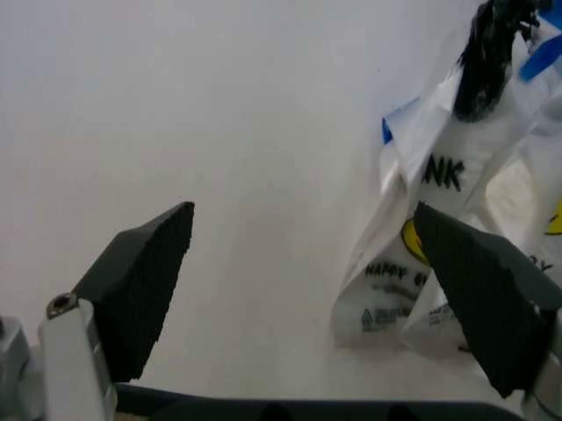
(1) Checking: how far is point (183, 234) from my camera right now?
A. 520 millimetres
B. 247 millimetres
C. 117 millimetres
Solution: C
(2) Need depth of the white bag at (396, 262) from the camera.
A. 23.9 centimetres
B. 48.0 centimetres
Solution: B
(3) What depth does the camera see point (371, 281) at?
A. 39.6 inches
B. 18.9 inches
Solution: B
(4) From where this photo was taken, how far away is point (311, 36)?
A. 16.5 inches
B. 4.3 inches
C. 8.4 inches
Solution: A
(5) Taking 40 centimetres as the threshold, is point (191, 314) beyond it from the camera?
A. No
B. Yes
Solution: B
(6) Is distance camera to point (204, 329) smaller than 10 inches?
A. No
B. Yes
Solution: A
